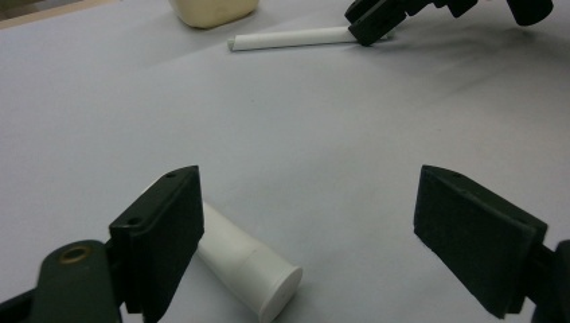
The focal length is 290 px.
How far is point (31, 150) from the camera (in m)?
0.204
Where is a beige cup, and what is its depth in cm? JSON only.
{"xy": [205, 14], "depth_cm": 27.5}
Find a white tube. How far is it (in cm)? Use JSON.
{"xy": [258, 275], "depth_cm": 11.8}
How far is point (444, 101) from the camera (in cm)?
20.7
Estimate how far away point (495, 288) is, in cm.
6.8
